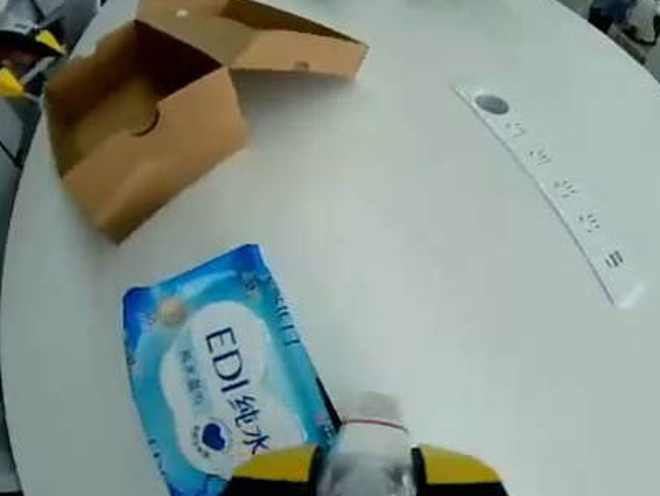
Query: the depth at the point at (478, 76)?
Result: 36.8 cm
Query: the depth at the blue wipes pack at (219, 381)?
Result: 17.8 cm
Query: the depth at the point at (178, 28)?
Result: 31.5 cm
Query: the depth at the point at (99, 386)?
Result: 21.0 cm
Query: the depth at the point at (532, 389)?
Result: 19.7 cm
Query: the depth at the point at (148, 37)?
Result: 35.7 cm
